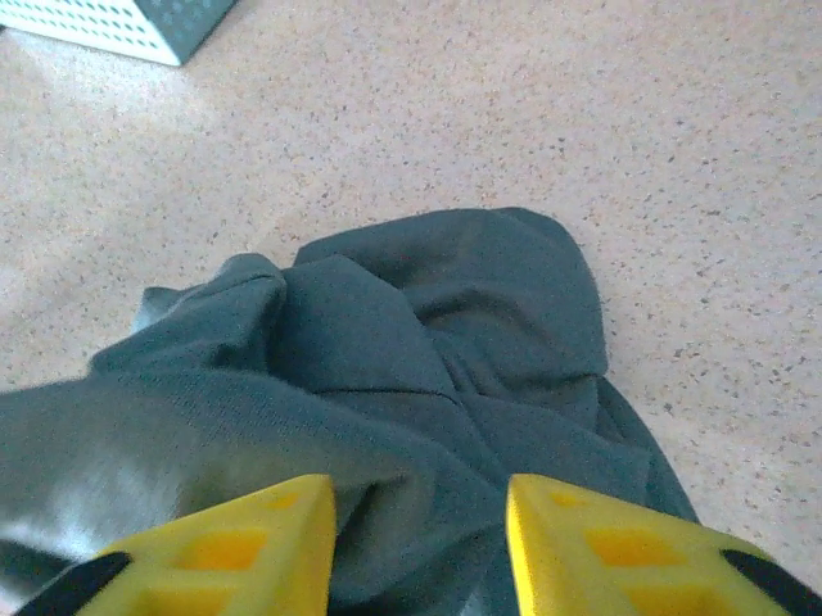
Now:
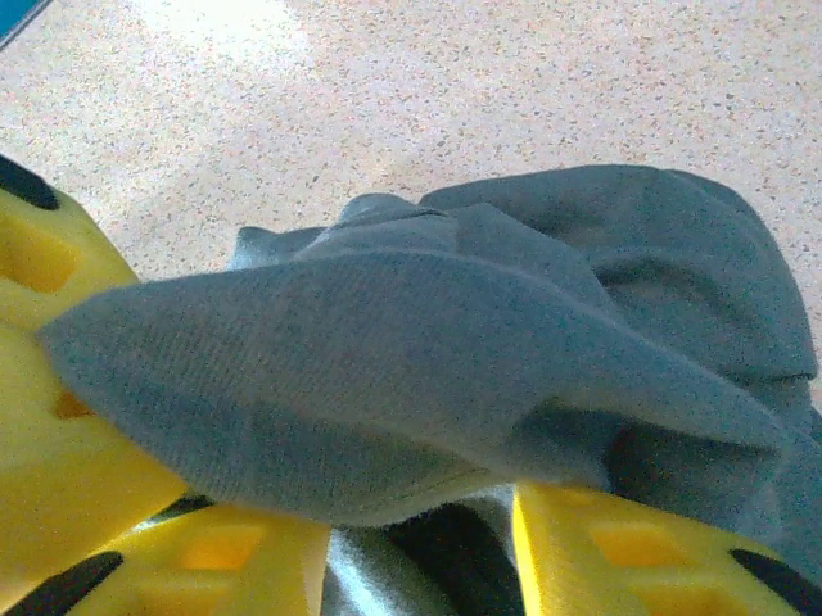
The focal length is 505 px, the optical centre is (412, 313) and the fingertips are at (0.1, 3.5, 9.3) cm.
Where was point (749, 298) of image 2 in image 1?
[549, 316]
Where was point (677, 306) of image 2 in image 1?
[496, 327]
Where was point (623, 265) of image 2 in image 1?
[455, 296]
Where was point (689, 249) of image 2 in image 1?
[506, 279]
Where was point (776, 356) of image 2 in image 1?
[569, 361]
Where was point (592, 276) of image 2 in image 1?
[412, 315]
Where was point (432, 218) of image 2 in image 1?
[259, 282]
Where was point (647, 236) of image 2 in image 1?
[476, 271]
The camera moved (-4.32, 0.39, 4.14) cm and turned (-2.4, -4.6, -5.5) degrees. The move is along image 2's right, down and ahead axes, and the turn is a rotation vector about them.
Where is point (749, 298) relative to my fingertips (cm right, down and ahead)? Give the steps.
Match in image 1: (549, 316)
Lens distortion: small
Corrected for the turn = (549, 316) rotated by (2.4, 4.6, 5.5) degrees = (594, 310)
Parallax in x = 594 - 749 = -155 px
Pixels from centre = 594 - 412 = 182 px
Depth = (focal length · move right - pixels from centre · move ahead) / parallax = (505 · (-4.32) - 182 · 4.14) / (-155) = (-2181.6 - 753.48) / (-155) = -2935.08 / (-155) = 18.9 cm
Right of the camera ≈ 12.8 cm
Down from the camera ≈ -0.6 cm
From the fingertips = (right, down, depth) - fingertips = (12.8, -0.6, 18.9) - (0.1, 3.5, 9.3) = (12.7, -4.1, 9.6) cm
Would the fingertips close on that exact spot? no
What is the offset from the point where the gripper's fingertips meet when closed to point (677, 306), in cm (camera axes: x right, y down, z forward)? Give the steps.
Match in image 1: (496, 327)
Lens distortion: small
Corrected for the turn = (496, 327) rotated by (2.4, 4.6, 5.5) degrees = (537, 316)
Parallax in x = 537 - 677 = -140 px
Pixels from centre = 537 - 412 = 125 px
Depth = (focal length · move right - pixels from centre · move ahead) / parallax = (505 · (-4.32) - 125 · 4.14) / (-140) = (-2181.6 - 517.5) / (-140) = -2699.1 / (-140) = 19.3 cm
Right of the camera = (x - centre x) · depth / focal length = (677 - 412) · 19.3 / 505 = 10.1 cm
Down from the camera = (y - centre y) · depth / focal length = (306 - 313) · 19.3 / 505 = -0.3 cm
From the fingertips = (right, down, depth) - fingertips = (10.1, -0.3, 19.3) - (0.1, 3.5, 9.3) = (10.0, -3.8, 10.0) cm
Would the fingertips close on that exact spot? no
